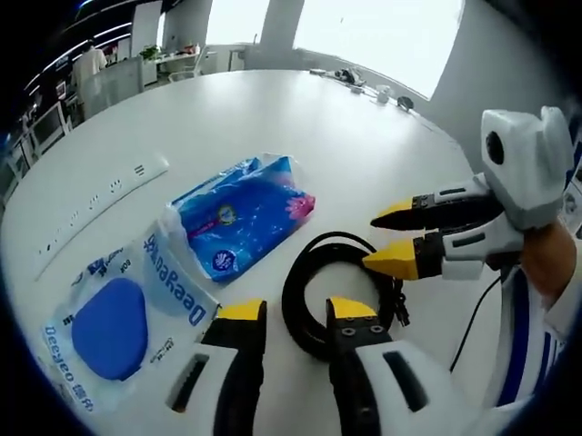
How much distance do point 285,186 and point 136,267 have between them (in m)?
0.17

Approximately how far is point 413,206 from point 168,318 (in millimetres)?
219

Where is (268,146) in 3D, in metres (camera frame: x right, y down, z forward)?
(-0.042, -0.105, 0.275)

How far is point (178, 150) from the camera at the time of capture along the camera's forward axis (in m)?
0.23

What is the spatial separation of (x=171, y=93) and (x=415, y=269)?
0.71m

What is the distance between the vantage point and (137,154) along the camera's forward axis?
211 millimetres

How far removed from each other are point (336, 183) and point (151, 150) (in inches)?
11.32

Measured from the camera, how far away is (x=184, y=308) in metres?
0.10

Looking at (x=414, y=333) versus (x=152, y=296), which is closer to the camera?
(x=152, y=296)

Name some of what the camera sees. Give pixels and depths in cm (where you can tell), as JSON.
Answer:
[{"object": "blue tissue pack", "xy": [245, 213], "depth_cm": 17.5}, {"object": "thin black cord", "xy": [469, 327]}, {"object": "white round table", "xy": [300, 118], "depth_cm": 37.5}, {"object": "white power strip", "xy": [100, 195]}, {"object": "black coiled cable", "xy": [293, 272]}]

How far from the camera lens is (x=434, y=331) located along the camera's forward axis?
0.450 ft

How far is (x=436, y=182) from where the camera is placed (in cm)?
35.0

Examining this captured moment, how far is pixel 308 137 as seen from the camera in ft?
1.05

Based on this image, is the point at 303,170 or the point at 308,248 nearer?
the point at 308,248

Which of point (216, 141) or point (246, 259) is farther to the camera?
point (216, 141)

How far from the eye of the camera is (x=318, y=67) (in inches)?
69.03

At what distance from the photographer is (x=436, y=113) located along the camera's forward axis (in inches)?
50.38

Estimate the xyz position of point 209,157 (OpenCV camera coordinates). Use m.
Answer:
(-0.119, -0.080, 0.234)
